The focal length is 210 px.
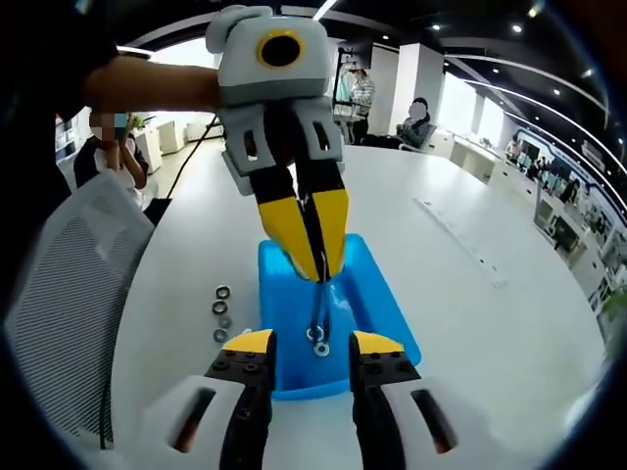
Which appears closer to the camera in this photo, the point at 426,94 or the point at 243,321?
the point at 243,321

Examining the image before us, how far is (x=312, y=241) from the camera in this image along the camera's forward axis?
4.46 inches

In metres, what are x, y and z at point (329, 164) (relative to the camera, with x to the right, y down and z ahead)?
(0.008, -0.045, 0.118)

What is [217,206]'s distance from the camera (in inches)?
14.73

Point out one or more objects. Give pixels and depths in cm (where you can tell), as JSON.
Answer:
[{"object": "tweezers", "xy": [321, 307]}, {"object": "mesh chair", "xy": [68, 294]}, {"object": "container", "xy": [381, 314], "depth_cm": 19.1}]

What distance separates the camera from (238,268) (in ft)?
0.852

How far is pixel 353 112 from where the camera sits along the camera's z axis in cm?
198.2

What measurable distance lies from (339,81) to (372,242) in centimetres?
191.1

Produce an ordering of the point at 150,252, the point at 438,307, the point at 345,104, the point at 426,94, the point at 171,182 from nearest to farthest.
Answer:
1. the point at 438,307
2. the point at 150,252
3. the point at 345,104
4. the point at 171,182
5. the point at 426,94

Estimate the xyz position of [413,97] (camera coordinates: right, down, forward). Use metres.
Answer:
(1.937, -2.800, 3.028)

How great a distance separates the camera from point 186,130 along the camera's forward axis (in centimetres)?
336.7

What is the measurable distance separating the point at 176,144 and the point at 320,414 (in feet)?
14.426

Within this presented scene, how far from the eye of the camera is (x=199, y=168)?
0.531m

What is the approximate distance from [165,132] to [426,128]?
13.796 ft

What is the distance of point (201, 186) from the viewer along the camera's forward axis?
0.440 meters

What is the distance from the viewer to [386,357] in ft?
0.246

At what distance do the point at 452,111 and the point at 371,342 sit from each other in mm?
5442

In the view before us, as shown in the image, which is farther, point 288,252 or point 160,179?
point 160,179
